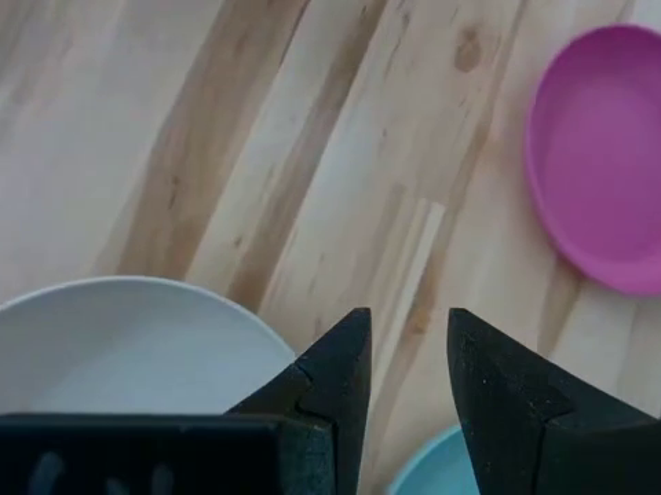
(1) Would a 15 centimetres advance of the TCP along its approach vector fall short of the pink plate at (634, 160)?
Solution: Yes
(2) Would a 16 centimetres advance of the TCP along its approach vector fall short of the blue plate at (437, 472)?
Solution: No
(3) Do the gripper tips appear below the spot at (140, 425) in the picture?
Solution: No.
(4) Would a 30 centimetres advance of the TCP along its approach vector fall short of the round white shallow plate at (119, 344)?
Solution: No
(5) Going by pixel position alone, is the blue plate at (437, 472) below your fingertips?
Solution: Yes.
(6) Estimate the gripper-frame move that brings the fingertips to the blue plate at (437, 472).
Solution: Move the gripper 2.9 centimetres right, 17.1 centimetres down and 11.9 centimetres forward.
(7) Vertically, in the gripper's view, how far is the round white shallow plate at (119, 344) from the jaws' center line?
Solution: Shift 7.2 centimetres down to line up.
